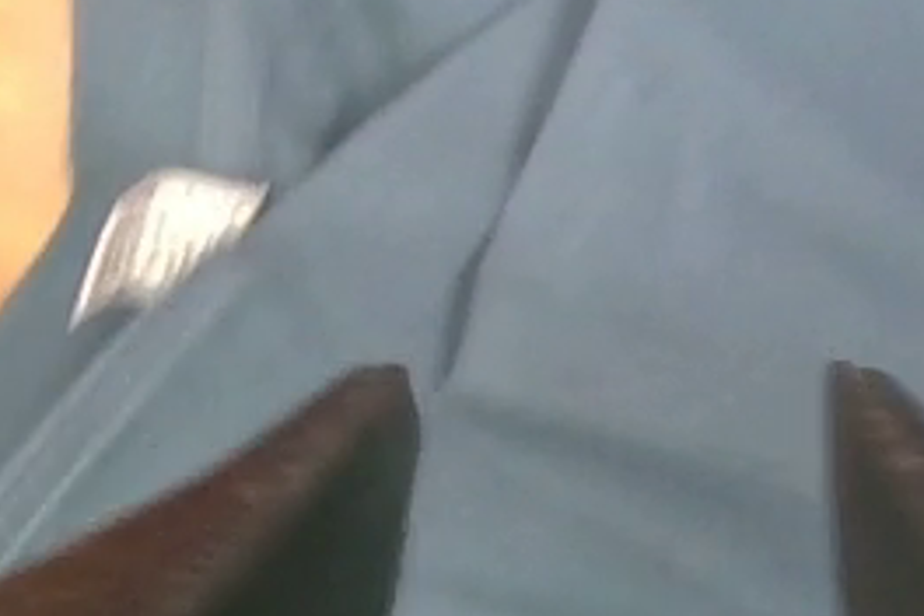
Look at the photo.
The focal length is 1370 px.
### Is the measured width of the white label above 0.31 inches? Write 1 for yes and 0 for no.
1

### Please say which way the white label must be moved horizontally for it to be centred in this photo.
Right

